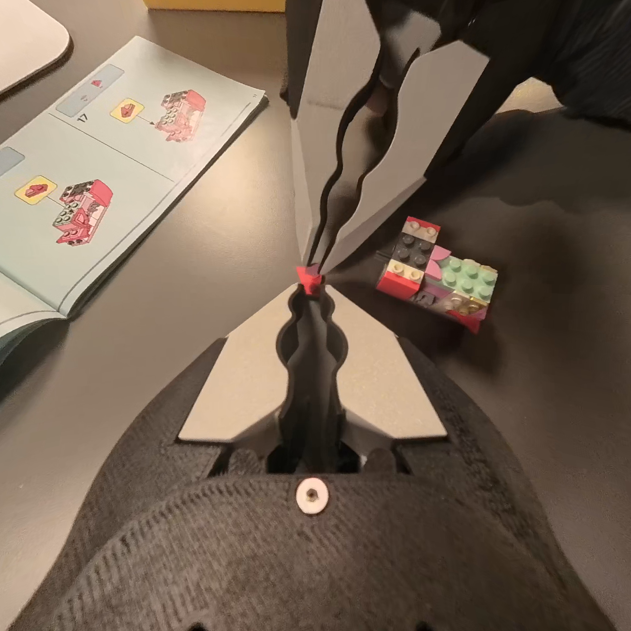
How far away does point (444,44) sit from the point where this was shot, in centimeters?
~10.1 cm
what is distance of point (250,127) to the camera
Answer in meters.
~0.188 m
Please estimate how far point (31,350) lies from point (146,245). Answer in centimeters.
~8.1 cm
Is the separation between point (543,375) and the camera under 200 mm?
Yes
